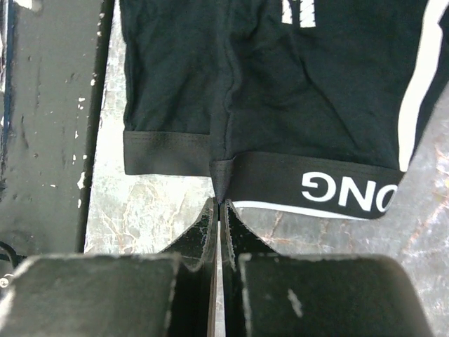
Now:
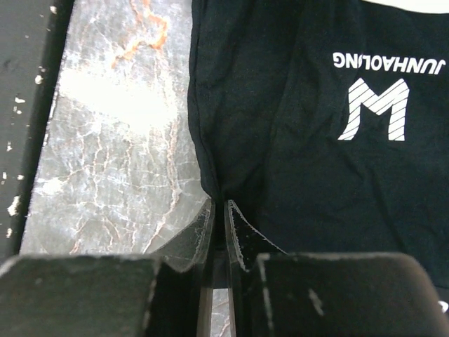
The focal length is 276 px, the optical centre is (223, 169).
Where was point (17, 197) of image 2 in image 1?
[83, 173]
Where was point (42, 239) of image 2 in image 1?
[102, 206]
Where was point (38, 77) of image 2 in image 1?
[93, 80]
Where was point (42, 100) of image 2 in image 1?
[96, 96]
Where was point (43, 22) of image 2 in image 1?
[94, 43]
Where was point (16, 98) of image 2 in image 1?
[79, 98]
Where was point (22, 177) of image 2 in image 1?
[86, 156]
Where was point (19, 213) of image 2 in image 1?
[86, 186]
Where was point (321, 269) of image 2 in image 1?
on the gripper
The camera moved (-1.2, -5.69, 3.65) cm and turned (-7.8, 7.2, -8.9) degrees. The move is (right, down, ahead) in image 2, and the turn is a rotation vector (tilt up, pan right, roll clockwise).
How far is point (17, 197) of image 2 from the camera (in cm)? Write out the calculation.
Same point in image 1: (83, 173)
Lens distortion: small
Without the rotation = (83, 173) rotated by (7.8, -7.2, 8.9) degrees = (38, 108)
Shift in y = 108 - 197 = -89 px
Pixels from centre = 108 - 169 = -61 px
Depth = (focal length * move down - pixels from centre * move ahead) / shift = (276 * (-5.69) - (-61) * 3.65) / (-89) = (-1570.44 - (-222.65)) / (-89) = -1347.79 / (-89) = 15.1 cm
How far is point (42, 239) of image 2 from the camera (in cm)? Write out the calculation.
Same point in image 1: (102, 206)
Lens distortion: small
Without the rotation = (102, 206) rotated by (7.8, -7.2, 8.9) degrees = (57, 146)
Shift in y = 146 - 239 = -93 px
Pixels from centre = 146 - 169 = -23 px
Depth = (focal length * move down - pixels from centre * move ahead) / shift = (276 * (-5.69) - (-23) * 3.65) / (-93) = (-1570.44 - (-83.95)) / (-93) = -1486.49 / (-93) = 16.0 cm
